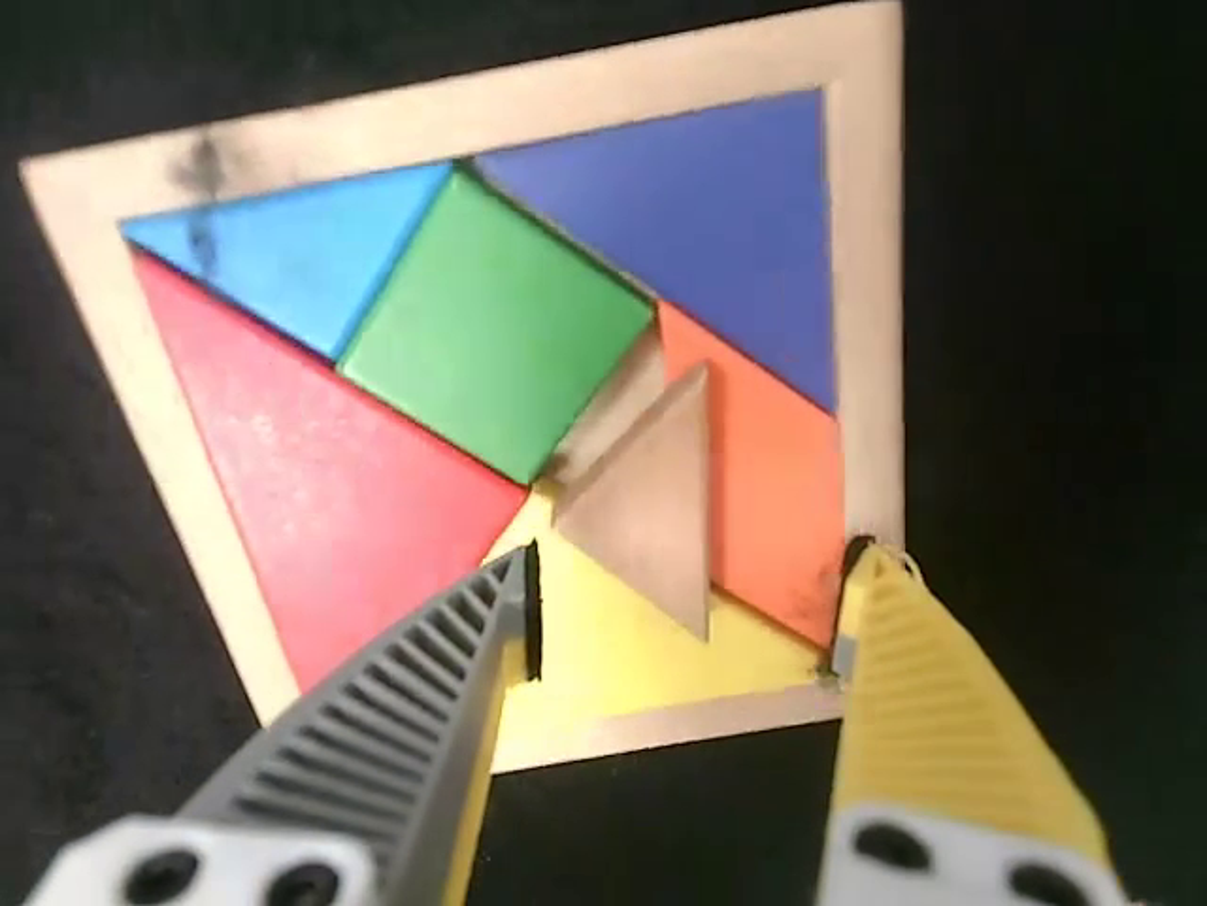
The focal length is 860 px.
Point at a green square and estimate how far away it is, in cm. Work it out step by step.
Location: (496, 329)
Edge pixels: (395, 268), (589, 399)
Size in pixels = √((589 − 395)² + (399 − 268)²) = 234 px
Actual size ≈ 3.6 cm
Depth = focal length × actual size ÷ size in pixels = 860 × 3.6 ÷ 234 = 13.2 cm
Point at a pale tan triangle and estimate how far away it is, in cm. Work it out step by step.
Location: (634, 514)
Edge pixels: (559, 501), (708, 501)
Size in pixels = 708 − 559 = 149 px
Actual size ≈ 2.5 cm
Depth = focal length × actual size ÷ size in pixels = 860 × 2.5 ÷ 149 = 14.4 cm
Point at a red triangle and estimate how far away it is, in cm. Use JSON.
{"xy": [363, 514], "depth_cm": 14.9}
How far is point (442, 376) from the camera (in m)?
0.136
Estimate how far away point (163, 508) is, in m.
0.150
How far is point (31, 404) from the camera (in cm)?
14.1
